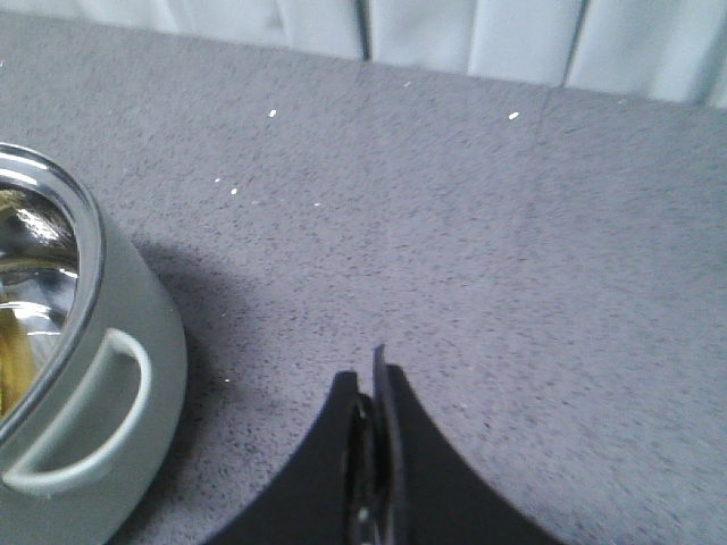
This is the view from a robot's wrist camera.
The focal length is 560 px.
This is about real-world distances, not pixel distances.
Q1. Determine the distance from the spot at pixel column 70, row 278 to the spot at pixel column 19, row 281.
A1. approximately 1.4 in

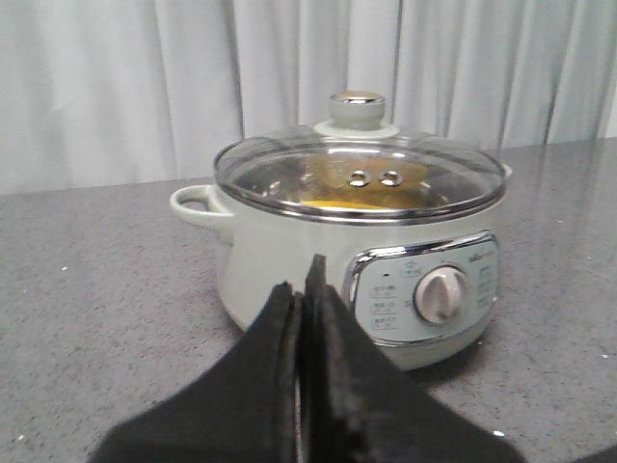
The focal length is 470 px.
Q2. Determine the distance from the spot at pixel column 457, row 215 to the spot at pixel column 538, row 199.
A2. approximately 19.5 in

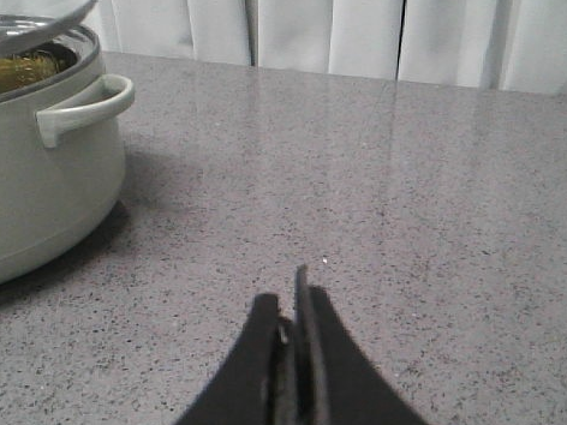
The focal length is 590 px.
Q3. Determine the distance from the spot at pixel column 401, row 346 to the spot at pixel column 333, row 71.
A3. approximately 19.4 in

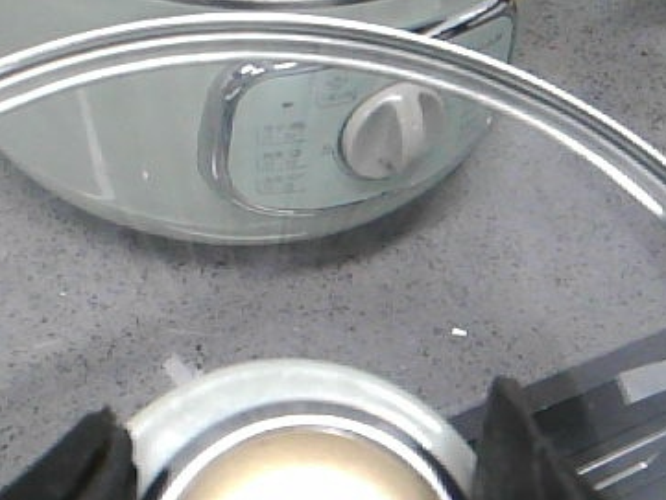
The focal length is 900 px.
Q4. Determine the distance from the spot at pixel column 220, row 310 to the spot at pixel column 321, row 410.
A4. approximately 9.9 in

